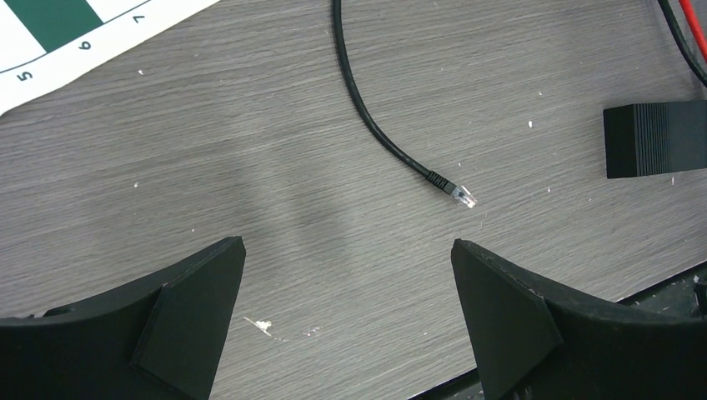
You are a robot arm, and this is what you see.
> Let me know the depth of the spot at pixel <127, 317>. No need to be exact.
Roughly 0.07 m.
> From the camera, how far is the spot at pixel <564, 192>? No need to be exact.
That's 0.33 m.
> Please report the distance between the lens and the spot at pixel <287, 97>. No need to be exact.
That's 0.26 m.
